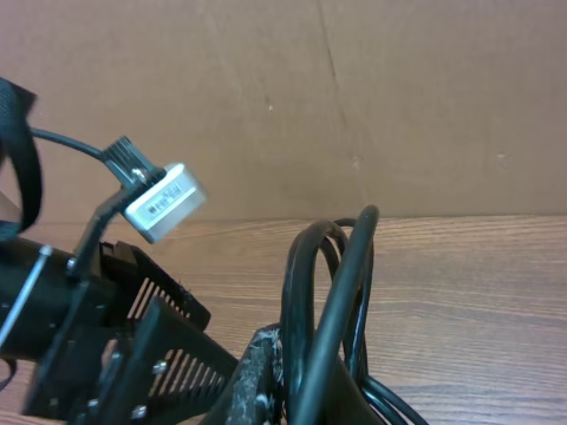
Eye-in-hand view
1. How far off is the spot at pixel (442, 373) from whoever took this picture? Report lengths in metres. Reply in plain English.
The depth is 0.428 m.
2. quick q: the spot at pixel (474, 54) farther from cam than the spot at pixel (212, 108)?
No.
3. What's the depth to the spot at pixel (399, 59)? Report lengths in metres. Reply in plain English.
It's about 0.435 m away.
